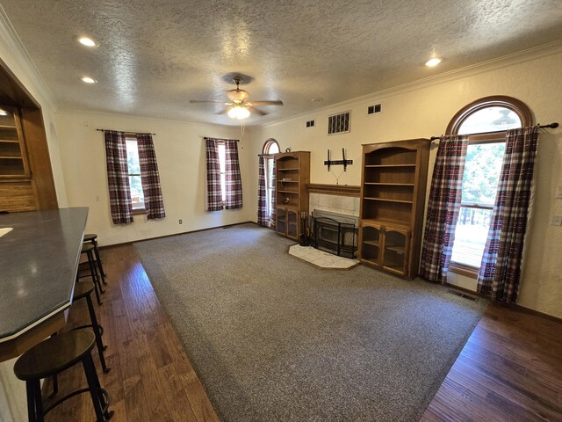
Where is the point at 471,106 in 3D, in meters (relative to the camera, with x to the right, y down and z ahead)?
(2.32, -1.27, 2.89)

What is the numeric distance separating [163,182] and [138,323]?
12.5ft

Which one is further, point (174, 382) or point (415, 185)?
point (415, 185)

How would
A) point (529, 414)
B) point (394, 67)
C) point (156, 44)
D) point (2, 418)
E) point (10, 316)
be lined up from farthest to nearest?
point (394, 67) → point (156, 44) → point (529, 414) → point (2, 418) → point (10, 316)

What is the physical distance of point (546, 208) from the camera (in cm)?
250

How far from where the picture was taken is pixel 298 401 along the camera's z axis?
5.40ft

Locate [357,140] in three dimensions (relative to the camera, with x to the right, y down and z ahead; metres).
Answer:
(1.35, -1.25, 4.16)

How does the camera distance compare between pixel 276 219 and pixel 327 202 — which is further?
pixel 276 219

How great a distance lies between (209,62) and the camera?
8.48 feet

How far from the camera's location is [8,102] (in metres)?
2.86

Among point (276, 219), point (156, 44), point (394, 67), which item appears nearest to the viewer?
point (156, 44)

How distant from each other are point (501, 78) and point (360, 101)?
181cm

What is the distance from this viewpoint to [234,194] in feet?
21.6

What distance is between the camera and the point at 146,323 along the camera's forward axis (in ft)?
8.13

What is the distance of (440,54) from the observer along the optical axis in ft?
8.27

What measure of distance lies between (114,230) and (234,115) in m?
3.90

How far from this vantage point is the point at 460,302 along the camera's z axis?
2.86 m

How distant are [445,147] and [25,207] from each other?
5.55m

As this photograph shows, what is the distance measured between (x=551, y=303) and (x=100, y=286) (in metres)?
5.37

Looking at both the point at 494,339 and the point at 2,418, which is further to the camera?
the point at 494,339

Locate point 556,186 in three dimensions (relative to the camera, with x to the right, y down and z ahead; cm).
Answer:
(284, -25, 244)

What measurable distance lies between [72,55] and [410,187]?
4381 mm

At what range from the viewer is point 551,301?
254cm
